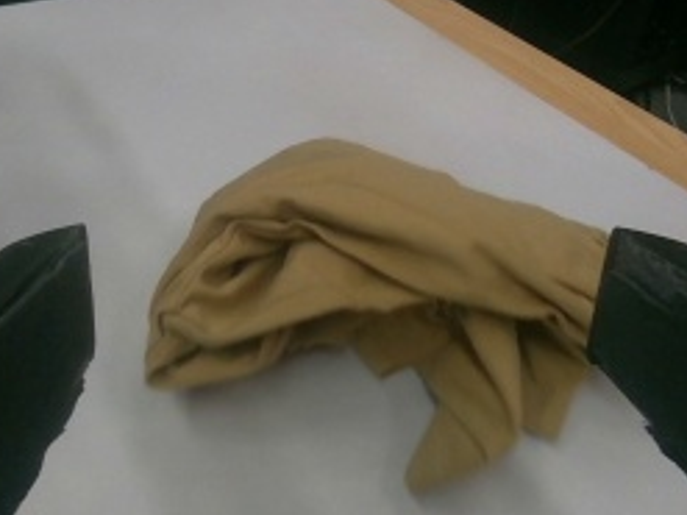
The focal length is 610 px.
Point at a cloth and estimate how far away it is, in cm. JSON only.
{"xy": [349, 251], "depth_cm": 22.2}
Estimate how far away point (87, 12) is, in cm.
50.8
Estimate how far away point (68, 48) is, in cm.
46.1
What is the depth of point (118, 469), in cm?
22.7
